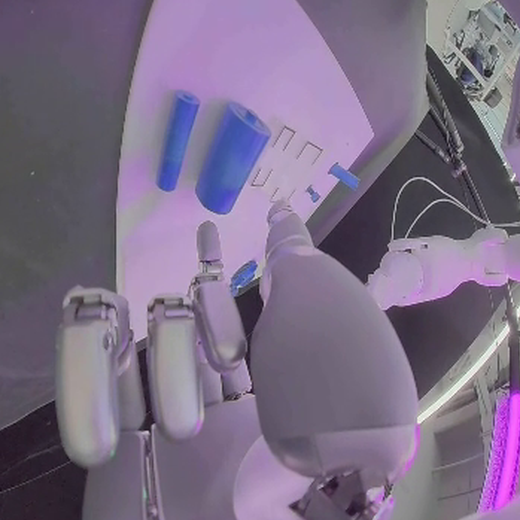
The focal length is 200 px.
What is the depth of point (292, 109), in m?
0.146
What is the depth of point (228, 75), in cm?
9.5
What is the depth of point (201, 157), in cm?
13.2
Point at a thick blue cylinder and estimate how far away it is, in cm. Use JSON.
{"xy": [184, 112], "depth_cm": 8.5}
